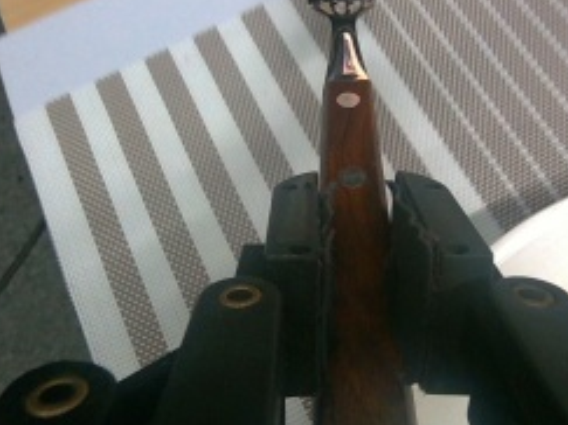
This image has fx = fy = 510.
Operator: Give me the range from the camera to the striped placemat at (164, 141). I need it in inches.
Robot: 8.0 inches.
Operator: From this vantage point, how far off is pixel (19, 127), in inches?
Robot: 8.4 inches.
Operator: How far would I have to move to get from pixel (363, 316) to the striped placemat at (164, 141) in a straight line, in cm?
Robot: 13.7 centimetres.
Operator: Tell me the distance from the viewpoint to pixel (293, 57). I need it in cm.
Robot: 21.0 centimetres.
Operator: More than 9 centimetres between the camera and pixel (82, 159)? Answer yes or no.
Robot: Yes.
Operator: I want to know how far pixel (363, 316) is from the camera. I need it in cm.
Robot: 9.2 centimetres.
